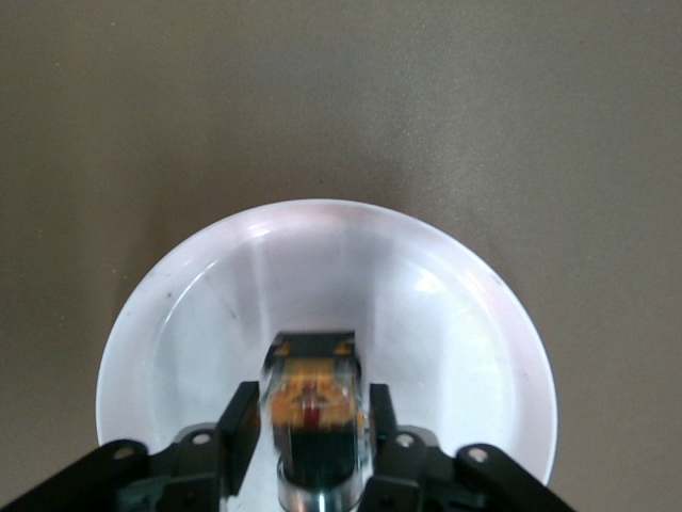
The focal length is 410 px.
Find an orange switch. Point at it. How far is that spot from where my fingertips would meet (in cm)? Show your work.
Where the fingertips would meet: at (316, 408), depth ≈ 16.4 cm
Orange switch: at (312, 400), depth ≈ 14.5 cm
Forward = object depth - fingertip depth = 14.5 - 16.4 = -1.9 cm
Right of the fingertips ≈ 0.0 cm
Down from the fingertips ≈ -1.0 cm
Distance = √(forward² + right² + down²) = √((-1.9)² + 0.0² + (-1.0)²) = 2.1 cm
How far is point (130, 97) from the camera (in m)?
0.165
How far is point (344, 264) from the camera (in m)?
0.165
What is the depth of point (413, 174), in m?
0.166
